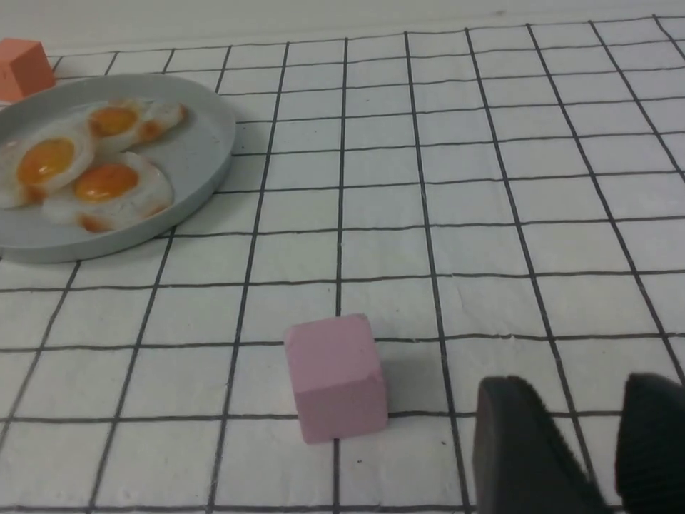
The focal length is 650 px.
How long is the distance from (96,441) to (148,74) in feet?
0.936

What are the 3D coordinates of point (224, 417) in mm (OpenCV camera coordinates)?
(-50, 68, 272)

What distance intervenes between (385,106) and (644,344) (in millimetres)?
239

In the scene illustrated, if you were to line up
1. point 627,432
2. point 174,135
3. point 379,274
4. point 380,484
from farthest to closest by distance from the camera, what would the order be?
point 174,135, point 379,274, point 380,484, point 627,432

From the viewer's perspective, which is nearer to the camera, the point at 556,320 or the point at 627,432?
the point at 627,432

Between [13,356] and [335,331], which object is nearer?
[335,331]

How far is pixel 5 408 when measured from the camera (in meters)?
0.283

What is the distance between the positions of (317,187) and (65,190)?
15.1cm

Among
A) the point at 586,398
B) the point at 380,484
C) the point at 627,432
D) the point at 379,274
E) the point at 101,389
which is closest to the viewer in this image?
the point at 627,432

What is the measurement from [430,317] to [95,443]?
158mm

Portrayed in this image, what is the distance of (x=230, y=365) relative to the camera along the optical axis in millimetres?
292

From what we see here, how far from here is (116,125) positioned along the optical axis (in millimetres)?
427

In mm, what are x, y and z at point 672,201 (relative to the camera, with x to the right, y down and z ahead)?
(174, -29, 353)

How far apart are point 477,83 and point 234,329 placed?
264 millimetres

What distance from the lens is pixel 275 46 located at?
525mm

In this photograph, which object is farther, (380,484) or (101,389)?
(101,389)

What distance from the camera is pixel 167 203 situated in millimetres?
371

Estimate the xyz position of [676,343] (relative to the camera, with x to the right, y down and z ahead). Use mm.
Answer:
(143, 37, 285)

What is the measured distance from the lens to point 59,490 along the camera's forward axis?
25.2 centimetres

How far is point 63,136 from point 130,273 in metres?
0.128

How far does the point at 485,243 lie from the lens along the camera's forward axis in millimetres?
339

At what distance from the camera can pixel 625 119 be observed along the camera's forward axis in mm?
414

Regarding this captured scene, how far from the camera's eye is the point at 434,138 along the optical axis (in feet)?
1.360
